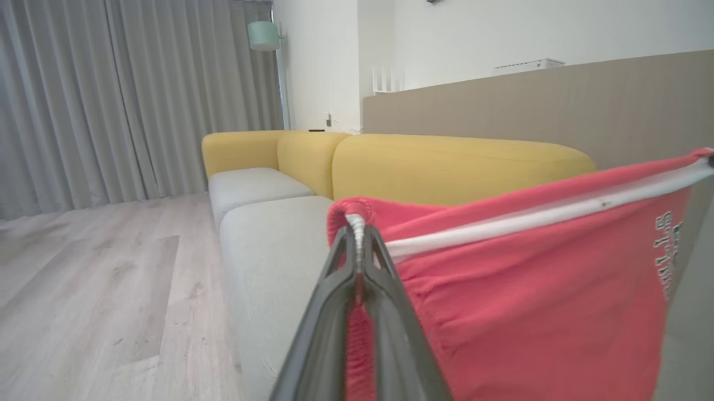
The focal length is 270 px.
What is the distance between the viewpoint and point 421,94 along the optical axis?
1.256 metres

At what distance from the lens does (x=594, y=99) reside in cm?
70.2

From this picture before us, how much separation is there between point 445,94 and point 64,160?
3.254 metres

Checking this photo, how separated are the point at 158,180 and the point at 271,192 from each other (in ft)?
6.584

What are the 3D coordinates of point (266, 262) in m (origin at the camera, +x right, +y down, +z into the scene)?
(-0.257, 0.139, 0.778)

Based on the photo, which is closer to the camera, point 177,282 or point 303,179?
point 177,282

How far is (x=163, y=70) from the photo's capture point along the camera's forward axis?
2578 mm

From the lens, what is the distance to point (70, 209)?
244.7cm

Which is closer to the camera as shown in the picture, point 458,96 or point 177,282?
point 458,96

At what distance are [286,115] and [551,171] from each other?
2935mm

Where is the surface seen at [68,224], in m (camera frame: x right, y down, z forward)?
(-2.303, 0.090, 2.072)

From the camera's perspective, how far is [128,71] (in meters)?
2.447

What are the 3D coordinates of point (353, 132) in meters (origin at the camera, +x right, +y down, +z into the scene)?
(-0.021, -0.542, 1.833)

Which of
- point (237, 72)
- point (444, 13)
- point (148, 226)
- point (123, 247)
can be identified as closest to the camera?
point (444, 13)

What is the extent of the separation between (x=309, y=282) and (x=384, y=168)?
0.584 meters

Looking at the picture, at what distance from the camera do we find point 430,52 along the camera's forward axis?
1.502 meters

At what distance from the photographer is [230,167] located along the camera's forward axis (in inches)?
93.04

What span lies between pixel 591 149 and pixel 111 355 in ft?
5.332

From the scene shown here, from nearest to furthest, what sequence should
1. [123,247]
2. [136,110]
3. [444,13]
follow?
[444,13], [123,247], [136,110]

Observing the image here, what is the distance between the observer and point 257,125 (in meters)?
3.106

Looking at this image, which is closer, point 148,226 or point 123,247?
point 123,247

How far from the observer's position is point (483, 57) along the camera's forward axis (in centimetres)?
124.0

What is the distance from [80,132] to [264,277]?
9.738ft
